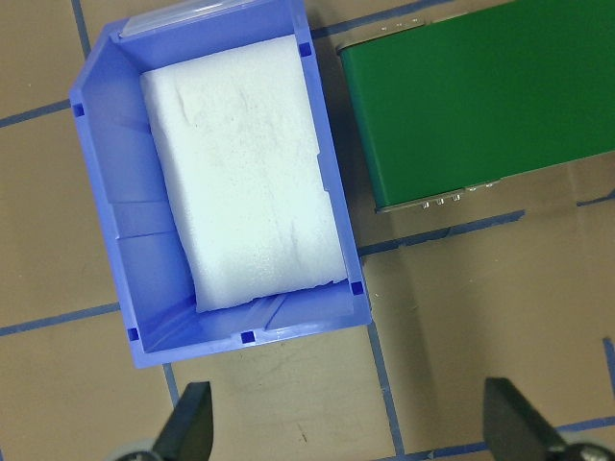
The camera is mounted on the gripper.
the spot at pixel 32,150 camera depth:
50.9 cm
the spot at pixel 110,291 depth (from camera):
51.2 cm
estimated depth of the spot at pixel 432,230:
47.2 cm
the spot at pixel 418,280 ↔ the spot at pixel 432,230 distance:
5.6 cm
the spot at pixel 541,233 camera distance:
46.3 cm
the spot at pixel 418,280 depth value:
47.7 cm
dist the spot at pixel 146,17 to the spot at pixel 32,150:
21.2 cm
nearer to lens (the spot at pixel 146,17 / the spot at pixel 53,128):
the spot at pixel 146,17
